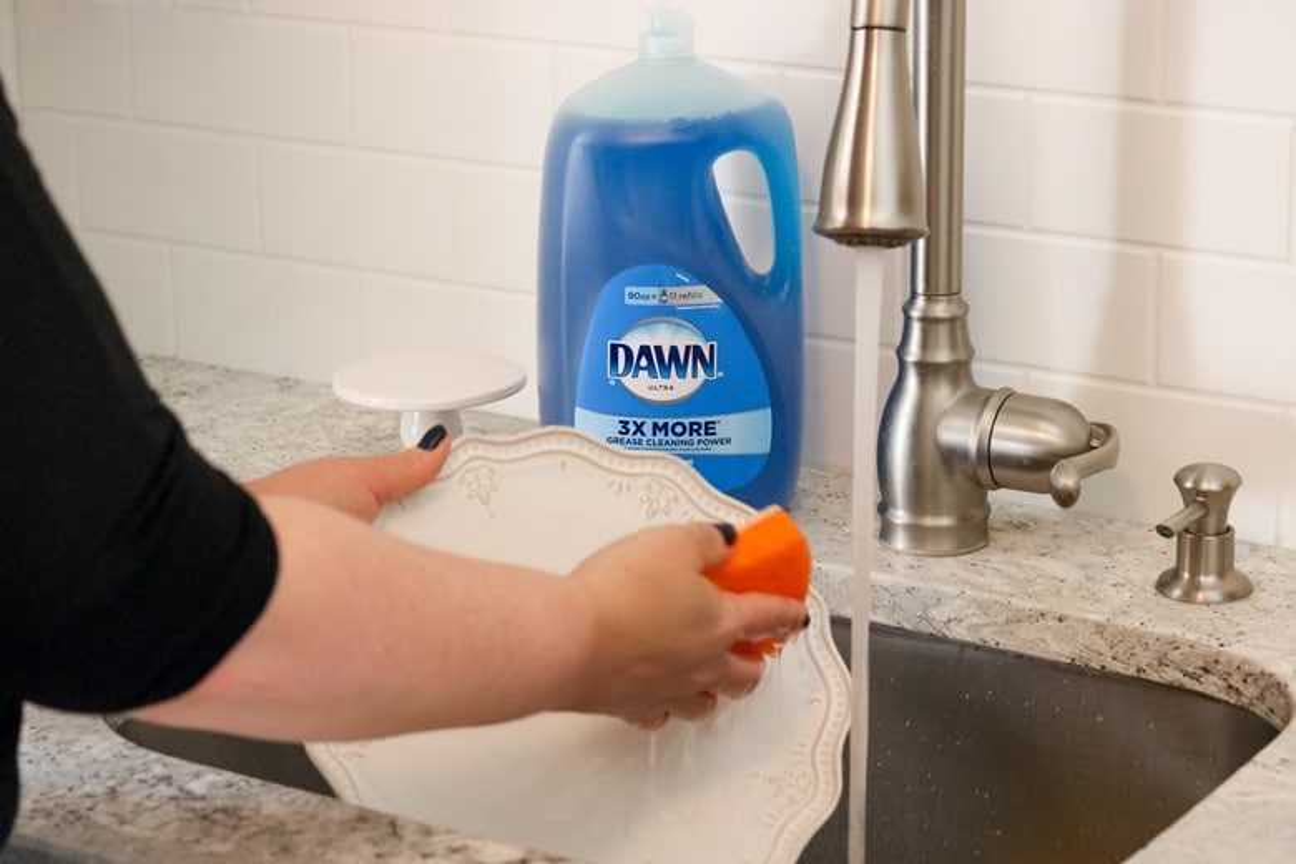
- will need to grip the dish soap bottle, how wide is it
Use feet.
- Roughly 0.5 feet
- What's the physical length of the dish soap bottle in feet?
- Roughly 0.9 feet
